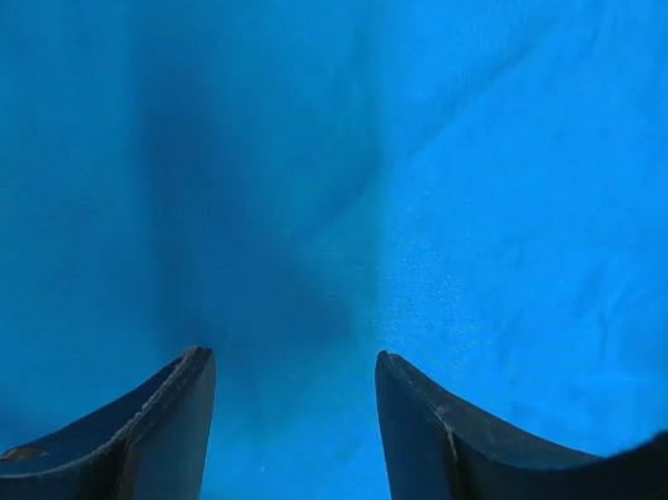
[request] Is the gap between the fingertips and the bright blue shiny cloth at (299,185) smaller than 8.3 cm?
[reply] yes
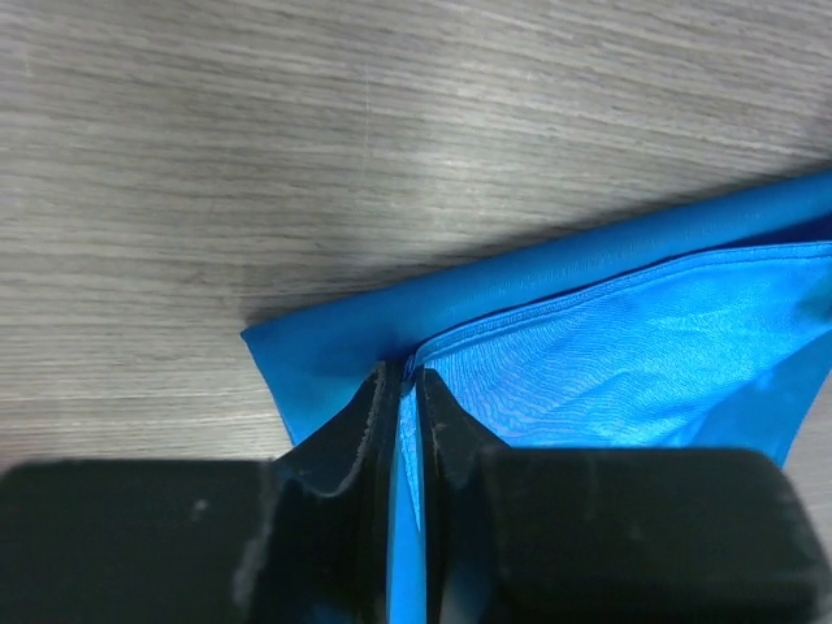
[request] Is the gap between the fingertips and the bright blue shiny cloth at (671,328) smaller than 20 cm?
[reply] yes
